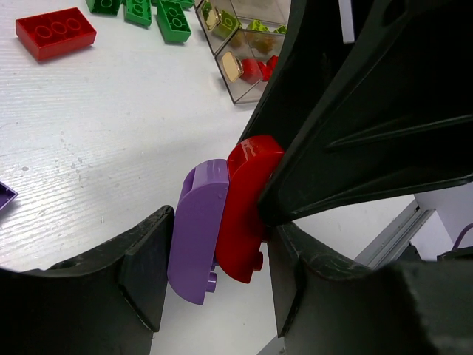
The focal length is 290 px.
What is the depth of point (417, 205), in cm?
72.1
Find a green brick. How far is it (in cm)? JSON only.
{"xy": [173, 24], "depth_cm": 37.4}
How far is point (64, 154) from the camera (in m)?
0.273
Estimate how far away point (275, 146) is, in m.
0.119
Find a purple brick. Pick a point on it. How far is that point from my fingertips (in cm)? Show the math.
Where the fingertips would meet: pixel (220, 212), depth ~ 14.9 cm
Purple brick: pixel (199, 211), depth ~ 11.8 cm
Ahead = object depth - fingertip depth = 11.8 - 14.9 = -3.1 cm
Right of the fingertips ~ -0.7 cm
Down from the fingertips ~ -0.4 cm
Straight-line distance = sqrt(ahead**2 + right**2 + down**2) = sqrt((-3.1)**2 + (-0.7)**2 + (-0.4)**2) = 3.2 cm
